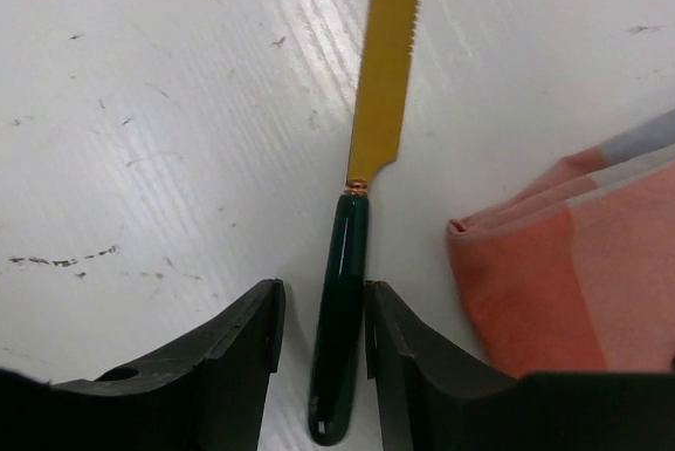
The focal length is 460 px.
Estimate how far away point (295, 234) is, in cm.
15.0
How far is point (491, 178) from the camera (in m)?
0.14
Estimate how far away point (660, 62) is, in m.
0.14
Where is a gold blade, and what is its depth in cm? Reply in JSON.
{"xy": [385, 61], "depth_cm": 14.2}
